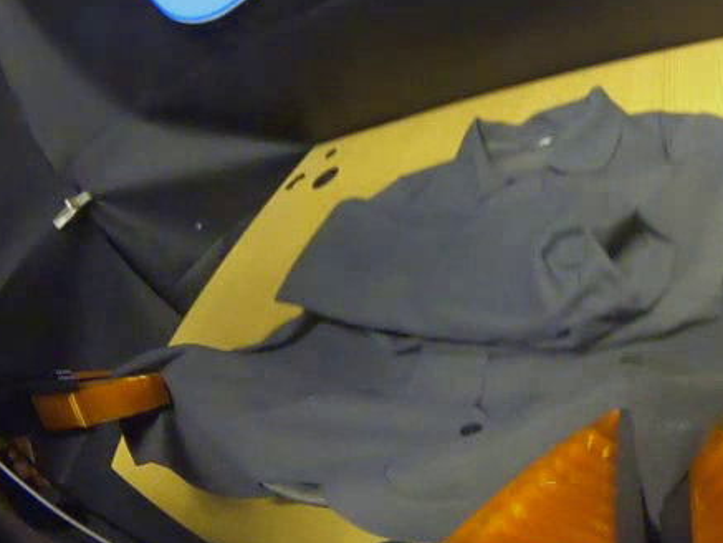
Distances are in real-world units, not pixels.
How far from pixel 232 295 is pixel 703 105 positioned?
2.294 ft

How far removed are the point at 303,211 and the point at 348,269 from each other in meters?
0.346

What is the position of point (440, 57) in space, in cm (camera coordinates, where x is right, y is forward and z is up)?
(9.2, 68.8, 33.4)

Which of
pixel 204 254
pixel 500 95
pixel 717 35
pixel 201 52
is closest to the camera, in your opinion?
pixel 717 35

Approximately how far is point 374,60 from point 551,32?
0.270 m

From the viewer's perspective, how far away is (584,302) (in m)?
0.309

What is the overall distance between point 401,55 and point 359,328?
444 millimetres

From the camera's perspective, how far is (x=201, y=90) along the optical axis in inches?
35.15

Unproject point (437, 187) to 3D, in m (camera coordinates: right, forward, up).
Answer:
(0.090, 0.624, 0.112)

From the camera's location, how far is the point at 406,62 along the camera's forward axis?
0.717 m

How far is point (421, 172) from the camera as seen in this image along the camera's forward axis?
66.6 cm

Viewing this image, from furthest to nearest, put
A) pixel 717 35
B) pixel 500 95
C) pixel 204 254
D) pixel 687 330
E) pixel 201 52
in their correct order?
pixel 204 254 > pixel 201 52 > pixel 500 95 > pixel 717 35 > pixel 687 330

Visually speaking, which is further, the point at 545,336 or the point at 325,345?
the point at 325,345

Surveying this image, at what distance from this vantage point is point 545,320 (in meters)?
0.323

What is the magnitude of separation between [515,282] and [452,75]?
18.94 inches

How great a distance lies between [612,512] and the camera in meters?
0.092

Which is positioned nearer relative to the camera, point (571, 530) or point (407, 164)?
point (571, 530)

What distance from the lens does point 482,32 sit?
2.037 ft

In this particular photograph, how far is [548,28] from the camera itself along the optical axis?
0.577m

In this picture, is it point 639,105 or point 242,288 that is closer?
point 639,105

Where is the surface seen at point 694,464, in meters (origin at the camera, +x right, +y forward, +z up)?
(0.072, 0.103, -0.057)

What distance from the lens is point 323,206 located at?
80.7 cm

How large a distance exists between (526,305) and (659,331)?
90mm
